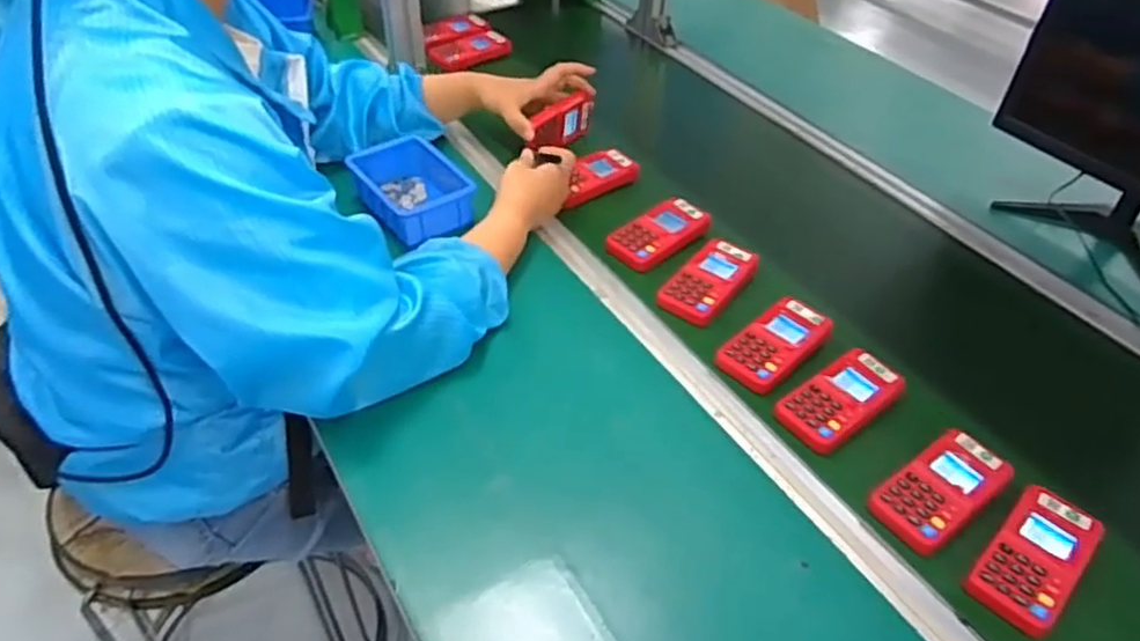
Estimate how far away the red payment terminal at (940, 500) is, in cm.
63.9
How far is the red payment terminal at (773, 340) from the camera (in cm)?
77.4
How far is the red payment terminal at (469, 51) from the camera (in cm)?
125.0
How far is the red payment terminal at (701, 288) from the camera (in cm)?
84.2
